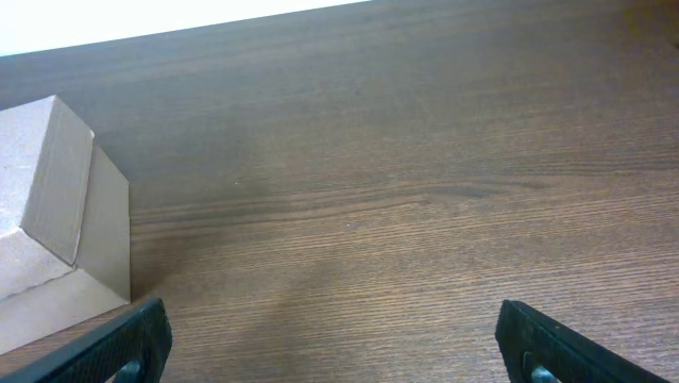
Is pixel column 617, row 231 farther from the camera than pixel column 377, row 89, or is it the other way around? -> Pixel column 377, row 89.
